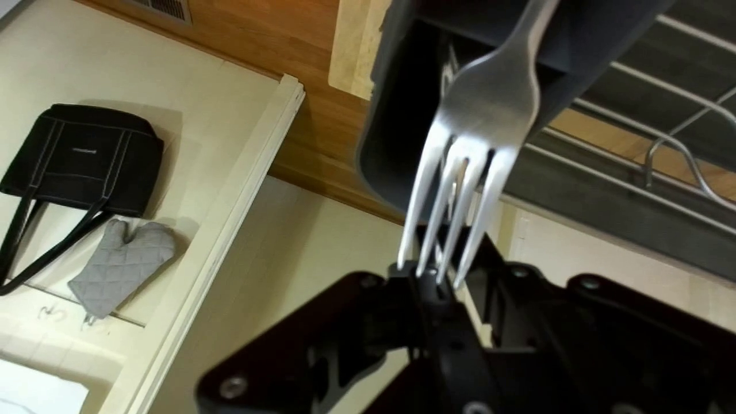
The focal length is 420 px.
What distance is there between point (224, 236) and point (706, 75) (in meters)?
1.569

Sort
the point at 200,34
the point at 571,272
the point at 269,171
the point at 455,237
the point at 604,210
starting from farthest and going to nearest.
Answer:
the point at 269,171, the point at 200,34, the point at 571,272, the point at 604,210, the point at 455,237

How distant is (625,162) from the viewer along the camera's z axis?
26.4 centimetres

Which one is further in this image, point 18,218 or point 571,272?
point 571,272

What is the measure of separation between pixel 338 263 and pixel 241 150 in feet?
3.623

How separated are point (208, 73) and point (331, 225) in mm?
1200

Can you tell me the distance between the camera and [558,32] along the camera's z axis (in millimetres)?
117

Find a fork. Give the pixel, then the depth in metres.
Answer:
[489,103], 0.126 metres

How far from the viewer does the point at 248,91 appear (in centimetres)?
187.5

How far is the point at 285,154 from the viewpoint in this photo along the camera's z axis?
2481mm

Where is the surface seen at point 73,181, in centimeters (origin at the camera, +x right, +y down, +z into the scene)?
(-101.6, -9.1, 144.2)

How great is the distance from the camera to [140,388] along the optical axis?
51.20 inches

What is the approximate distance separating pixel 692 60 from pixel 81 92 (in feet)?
6.644

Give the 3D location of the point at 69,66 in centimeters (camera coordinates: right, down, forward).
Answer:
(-123.9, -58.3, 173.2)

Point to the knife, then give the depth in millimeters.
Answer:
(452,187), 143 millimeters

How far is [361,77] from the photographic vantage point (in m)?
0.365

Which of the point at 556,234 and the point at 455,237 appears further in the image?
the point at 556,234

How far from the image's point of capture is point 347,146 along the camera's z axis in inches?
86.66

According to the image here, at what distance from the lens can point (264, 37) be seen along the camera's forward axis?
5.632 ft
